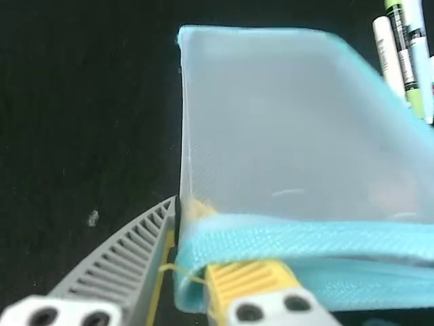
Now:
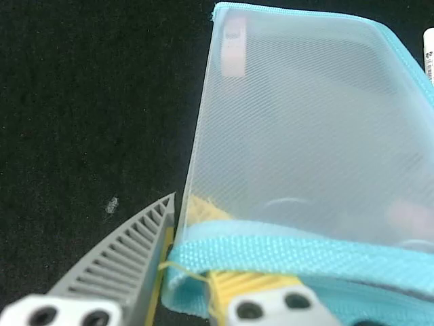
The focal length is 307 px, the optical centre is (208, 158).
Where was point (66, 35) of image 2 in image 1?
[36, 62]
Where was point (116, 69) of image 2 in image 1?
[86, 89]
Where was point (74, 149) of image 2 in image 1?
[52, 169]
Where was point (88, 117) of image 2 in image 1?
[63, 137]
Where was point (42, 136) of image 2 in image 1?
[20, 160]
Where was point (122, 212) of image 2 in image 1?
[104, 224]
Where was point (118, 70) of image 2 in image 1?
[88, 91]
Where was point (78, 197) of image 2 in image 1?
[59, 214]
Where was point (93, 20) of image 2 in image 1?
[61, 46]
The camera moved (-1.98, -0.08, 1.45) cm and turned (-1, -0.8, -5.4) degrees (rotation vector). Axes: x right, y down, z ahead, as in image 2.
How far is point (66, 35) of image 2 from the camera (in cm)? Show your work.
Same point in image 1: (36, 62)
Lens distortion: small
With the camera's turn undone = (36, 62) rotated by (1, 0.8, 5.4) degrees = (51, 41)
Disparity in x = 51 - 66 = -15 px
Pixels from centre = 51 - 208 = -157 px
Depth = (focal length * move right - pixels from centre * move ahead) / disparity = (307 * (-1.98) - (-157) * 1.45) / (-15) = (-607.86 - (-227.65)) / (-15) = -380.21 / (-15) = 25.3 cm
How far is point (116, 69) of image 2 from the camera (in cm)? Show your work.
Same point in image 1: (86, 89)
Lens distortion: small
With the camera's turn undone = (86, 89) rotated by (1, 0.8, 5.4) degrees = (98, 73)
Disparity in x = 98 - 116 = -18 px
Pixels from centre = 98 - 208 = -110 px
Depth = (focal length * move right - pixels from centre * move ahead) / disparity = (307 * (-1.98) - (-110) * 1.45) / (-18) = (-607.86 - (-159.5)) / (-18) = -448.36 / (-18) = 24.9 cm
